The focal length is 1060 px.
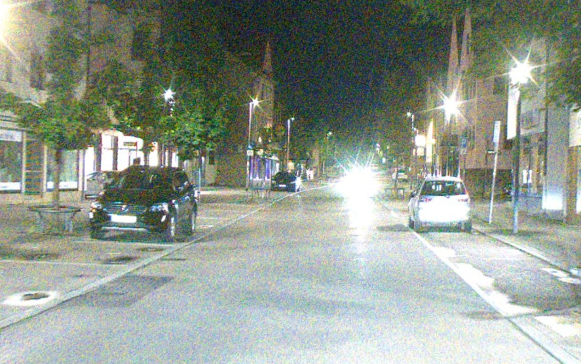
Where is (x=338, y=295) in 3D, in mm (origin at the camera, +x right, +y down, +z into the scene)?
(671, 1492, 14573)

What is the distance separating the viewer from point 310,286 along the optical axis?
1582cm

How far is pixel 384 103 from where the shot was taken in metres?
64.2

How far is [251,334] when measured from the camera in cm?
1101

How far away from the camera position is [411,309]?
13099mm

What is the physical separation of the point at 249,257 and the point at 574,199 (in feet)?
52.6

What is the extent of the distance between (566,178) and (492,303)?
1011 inches

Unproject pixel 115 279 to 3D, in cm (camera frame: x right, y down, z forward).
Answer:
(-272, 144, 1679)

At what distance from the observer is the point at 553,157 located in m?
38.3

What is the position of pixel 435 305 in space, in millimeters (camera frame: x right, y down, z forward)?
(1867, 1518, 13486)

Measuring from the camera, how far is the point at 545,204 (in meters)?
38.4

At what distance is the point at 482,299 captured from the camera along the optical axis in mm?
14344

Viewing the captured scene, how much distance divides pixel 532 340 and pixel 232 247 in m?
14.0

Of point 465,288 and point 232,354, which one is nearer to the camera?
point 232,354

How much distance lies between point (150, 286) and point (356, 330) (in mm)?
5488

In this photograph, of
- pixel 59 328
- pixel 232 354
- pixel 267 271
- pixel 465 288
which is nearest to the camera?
pixel 232 354

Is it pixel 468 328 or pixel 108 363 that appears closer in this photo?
pixel 108 363

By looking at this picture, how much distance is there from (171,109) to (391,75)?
91.5 ft

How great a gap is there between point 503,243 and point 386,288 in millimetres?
10330

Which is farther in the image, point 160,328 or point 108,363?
point 160,328

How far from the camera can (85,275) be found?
56.0 ft

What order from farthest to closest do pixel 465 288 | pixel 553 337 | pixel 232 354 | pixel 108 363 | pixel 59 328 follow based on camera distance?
pixel 465 288 → pixel 59 328 → pixel 553 337 → pixel 232 354 → pixel 108 363

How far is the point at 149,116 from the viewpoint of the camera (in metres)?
37.4
